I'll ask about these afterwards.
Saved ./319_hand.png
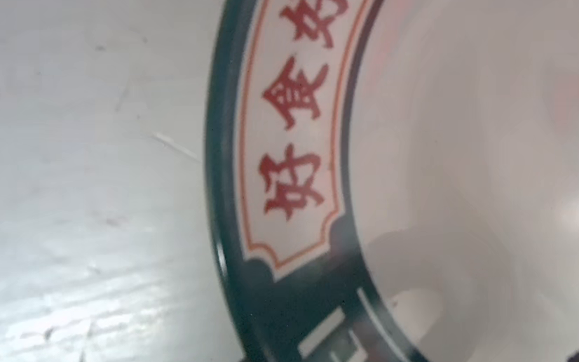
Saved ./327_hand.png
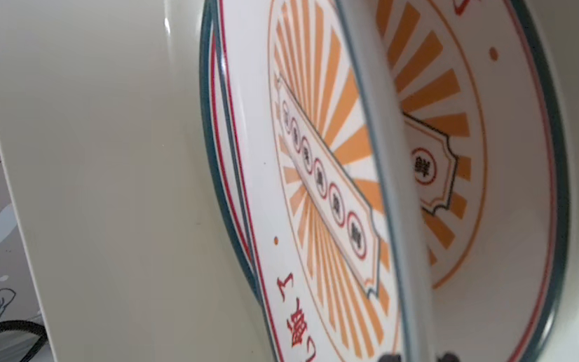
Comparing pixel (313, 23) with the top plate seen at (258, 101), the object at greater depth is the top plate seen at (258, 101).
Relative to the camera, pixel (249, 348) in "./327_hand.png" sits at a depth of 10 inches.
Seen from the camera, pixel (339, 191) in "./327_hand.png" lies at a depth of 6 inches.
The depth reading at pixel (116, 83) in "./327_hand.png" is 10 inches.
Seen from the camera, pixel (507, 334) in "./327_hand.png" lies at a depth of 5 inches.
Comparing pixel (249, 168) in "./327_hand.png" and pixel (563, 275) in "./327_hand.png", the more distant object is pixel (249, 168) in "./327_hand.png".
